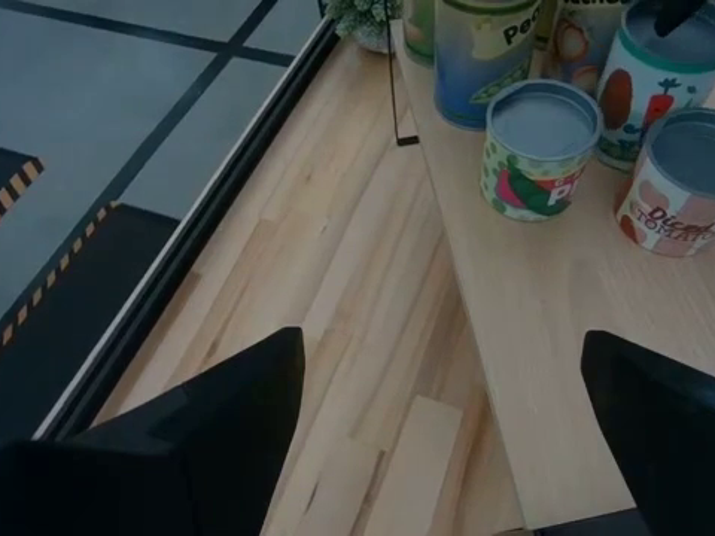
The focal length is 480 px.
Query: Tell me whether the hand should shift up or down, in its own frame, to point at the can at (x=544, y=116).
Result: It's up in the gripper's frame.
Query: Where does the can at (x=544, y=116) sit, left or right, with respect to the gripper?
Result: My answer: right.
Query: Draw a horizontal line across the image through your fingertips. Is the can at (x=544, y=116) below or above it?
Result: In the image, the can at (x=544, y=116) is above the fingertips.
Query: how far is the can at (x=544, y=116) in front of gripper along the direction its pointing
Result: Something like 19.8 cm.
